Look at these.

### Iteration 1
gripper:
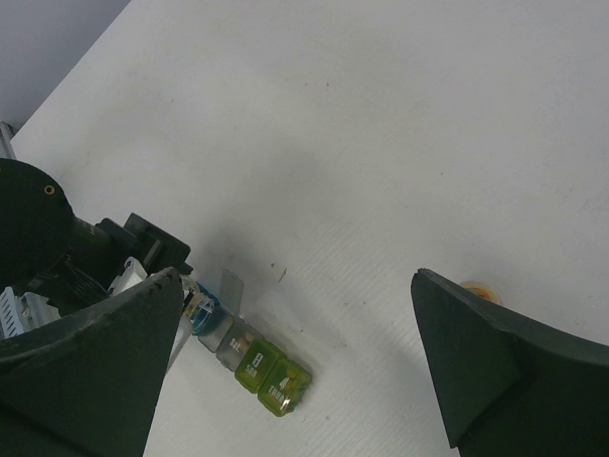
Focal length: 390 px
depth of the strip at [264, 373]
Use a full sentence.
Along the camera's viewing axis, the strip at [264, 373] is 0.33 m out.

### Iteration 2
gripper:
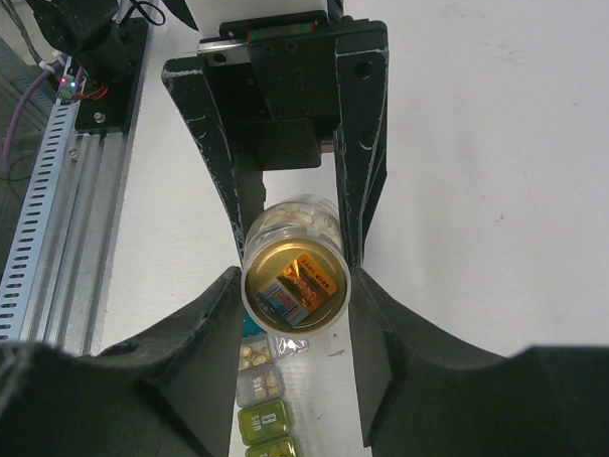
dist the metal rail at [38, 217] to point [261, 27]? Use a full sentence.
The distance of the metal rail at [38, 217] from point [261, 27] is about 0.41 m.

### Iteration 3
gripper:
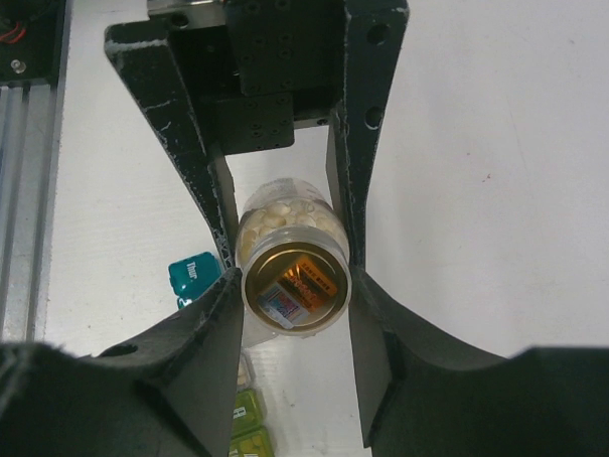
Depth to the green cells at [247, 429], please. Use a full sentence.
From the lens, the green cells at [247, 429] are about 0.29 m away.
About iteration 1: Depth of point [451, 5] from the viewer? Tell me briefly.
In camera coordinates, point [451, 5] has a depth of 0.40 m.
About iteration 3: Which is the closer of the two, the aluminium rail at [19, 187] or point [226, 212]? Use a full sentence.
Of the aluminium rail at [19, 187] and point [226, 212], the shallower in depth is point [226, 212].

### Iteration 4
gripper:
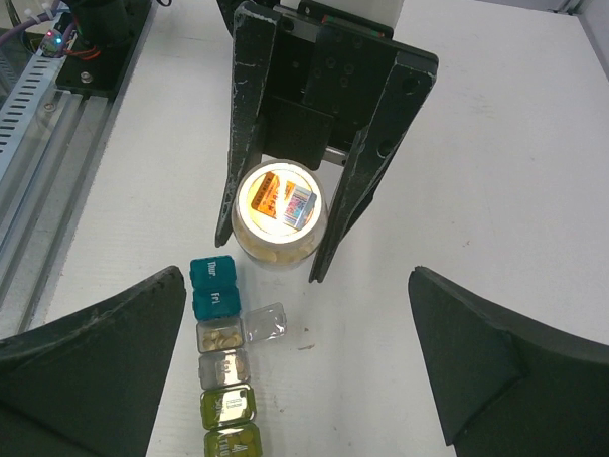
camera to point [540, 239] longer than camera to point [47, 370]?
Yep
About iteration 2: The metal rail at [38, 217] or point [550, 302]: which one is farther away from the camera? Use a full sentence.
Of the pair the metal rail at [38, 217] and point [550, 302], the one farther out is the metal rail at [38, 217].
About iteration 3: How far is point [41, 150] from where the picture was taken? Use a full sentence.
Relative to the camera, point [41, 150] sits at a depth of 0.39 m.
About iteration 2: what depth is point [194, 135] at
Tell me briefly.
Point [194, 135] is at a depth of 0.19 m.
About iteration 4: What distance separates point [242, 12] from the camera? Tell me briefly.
In camera coordinates, point [242, 12] has a depth of 0.18 m.
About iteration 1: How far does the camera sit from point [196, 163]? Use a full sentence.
From where the picture was taken, point [196, 163] is about 0.48 m away.
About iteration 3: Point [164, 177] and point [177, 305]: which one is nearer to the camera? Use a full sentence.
In the depth comparison of point [164, 177] and point [177, 305], the closer one is point [177, 305].
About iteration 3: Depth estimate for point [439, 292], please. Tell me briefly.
Along the camera's viewing axis, point [439, 292] is 0.33 m out.
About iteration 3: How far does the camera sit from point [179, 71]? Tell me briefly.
The depth of point [179, 71] is 0.13 m.
